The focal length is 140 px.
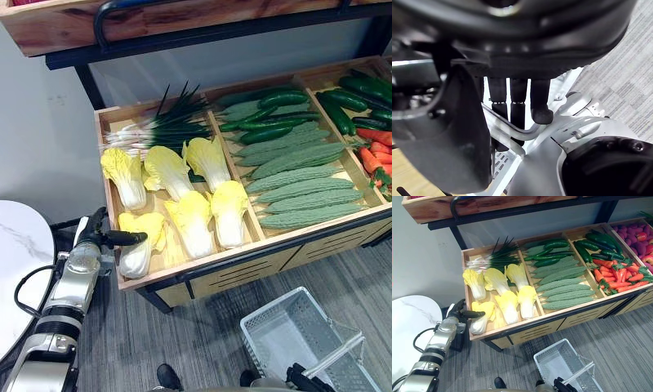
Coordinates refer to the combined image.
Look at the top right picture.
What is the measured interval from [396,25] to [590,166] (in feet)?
0.391

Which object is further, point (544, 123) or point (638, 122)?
point (638, 122)

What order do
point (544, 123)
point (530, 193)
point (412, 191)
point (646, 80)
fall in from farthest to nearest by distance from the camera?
point (646, 80), point (412, 191), point (544, 123), point (530, 193)

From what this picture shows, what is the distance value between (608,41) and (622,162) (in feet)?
0.249

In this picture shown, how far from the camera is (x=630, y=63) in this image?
1.790ft

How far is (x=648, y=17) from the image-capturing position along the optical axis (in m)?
0.524

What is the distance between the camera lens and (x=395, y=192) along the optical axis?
0.922 feet

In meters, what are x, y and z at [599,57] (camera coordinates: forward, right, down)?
(0.066, 0.036, -0.019)

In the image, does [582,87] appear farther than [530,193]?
Yes

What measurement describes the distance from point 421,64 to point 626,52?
68.6cm

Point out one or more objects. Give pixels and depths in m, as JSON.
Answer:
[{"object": "handle bar", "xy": [526, 133], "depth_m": 0.113}]

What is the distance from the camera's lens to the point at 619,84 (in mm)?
558

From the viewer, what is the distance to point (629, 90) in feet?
1.811

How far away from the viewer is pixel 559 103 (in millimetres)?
168

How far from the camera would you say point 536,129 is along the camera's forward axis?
0.116 m

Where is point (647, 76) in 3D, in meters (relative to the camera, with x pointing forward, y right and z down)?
(0.537, 0.481, -0.084)

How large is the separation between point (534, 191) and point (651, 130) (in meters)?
0.682

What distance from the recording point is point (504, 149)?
116mm
